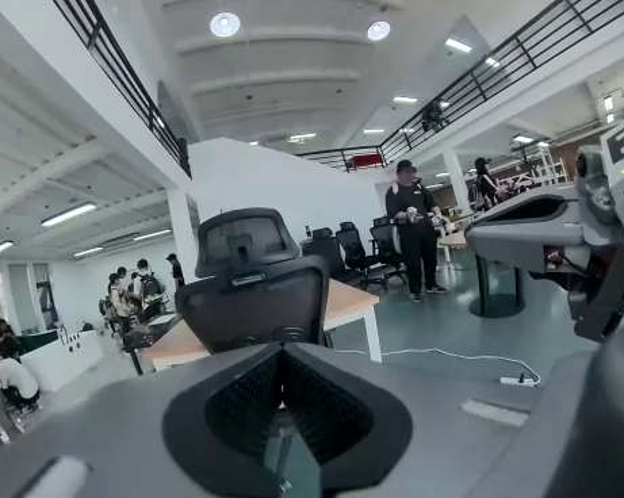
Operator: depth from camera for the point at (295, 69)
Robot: 461 cm.
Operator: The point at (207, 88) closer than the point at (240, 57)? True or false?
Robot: False.
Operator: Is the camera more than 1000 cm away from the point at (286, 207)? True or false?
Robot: False.
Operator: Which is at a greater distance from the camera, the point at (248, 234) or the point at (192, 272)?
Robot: The point at (192, 272).
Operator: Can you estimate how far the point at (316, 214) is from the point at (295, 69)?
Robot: 442 cm.
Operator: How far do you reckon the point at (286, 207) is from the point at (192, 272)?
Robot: 209 cm.
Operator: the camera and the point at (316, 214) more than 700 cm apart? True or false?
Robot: False.
